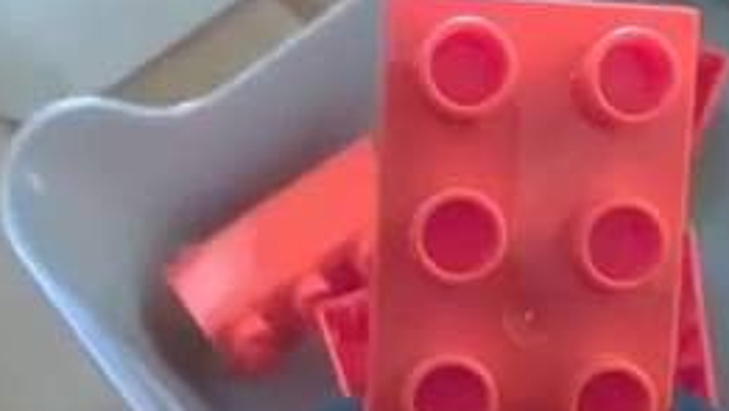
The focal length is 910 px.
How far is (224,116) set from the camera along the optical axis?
19.7cm

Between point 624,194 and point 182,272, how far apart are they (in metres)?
0.133

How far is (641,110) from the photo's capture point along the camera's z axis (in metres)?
0.087

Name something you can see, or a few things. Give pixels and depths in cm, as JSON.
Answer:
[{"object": "orange-red studded block", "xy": [526, 303], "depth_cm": 8.7}]

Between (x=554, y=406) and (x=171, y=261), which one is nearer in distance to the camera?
(x=554, y=406)

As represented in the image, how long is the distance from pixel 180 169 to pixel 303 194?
0.027 m

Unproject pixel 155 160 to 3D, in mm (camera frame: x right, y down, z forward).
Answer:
(-43, -9, 192)

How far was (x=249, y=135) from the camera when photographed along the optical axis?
0.207 meters

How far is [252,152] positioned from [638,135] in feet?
0.443

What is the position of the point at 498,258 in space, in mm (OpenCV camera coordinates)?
(13, 5, 85)

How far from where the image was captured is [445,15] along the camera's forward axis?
8.8cm

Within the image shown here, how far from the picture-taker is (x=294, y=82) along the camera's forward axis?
8.09 inches

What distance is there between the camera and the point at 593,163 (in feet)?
0.284

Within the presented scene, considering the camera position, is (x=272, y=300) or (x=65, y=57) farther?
(x=65, y=57)

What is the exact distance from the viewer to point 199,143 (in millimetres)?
198

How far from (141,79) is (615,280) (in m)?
0.207

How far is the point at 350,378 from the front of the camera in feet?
0.613

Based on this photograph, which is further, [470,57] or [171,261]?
[171,261]
